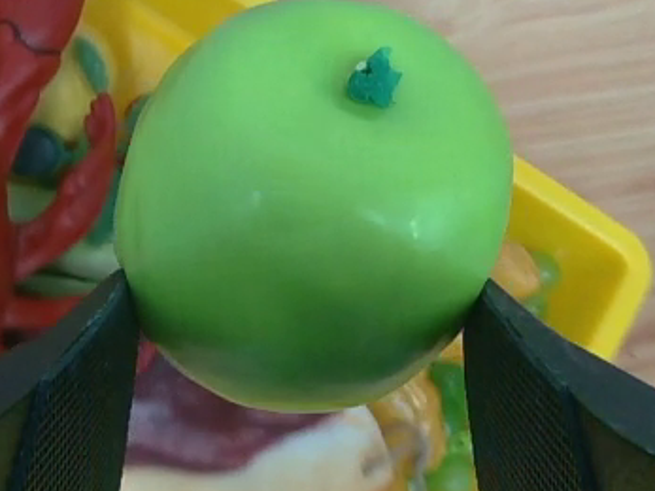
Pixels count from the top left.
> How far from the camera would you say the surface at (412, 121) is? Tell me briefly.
It's roughly 0.117 m from the lens.
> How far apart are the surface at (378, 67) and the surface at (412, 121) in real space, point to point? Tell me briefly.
Roughly 0.011 m.
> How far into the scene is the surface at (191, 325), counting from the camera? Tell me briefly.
Depth: 0.123 m.
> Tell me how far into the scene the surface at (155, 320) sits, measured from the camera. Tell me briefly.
Maybe 0.129 m.
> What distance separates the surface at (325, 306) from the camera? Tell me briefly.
Maybe 0.115 m.
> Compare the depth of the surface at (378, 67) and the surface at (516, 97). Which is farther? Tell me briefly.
It's the surface at (516, 97).
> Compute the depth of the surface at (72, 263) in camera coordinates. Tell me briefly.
About 0.285 m.
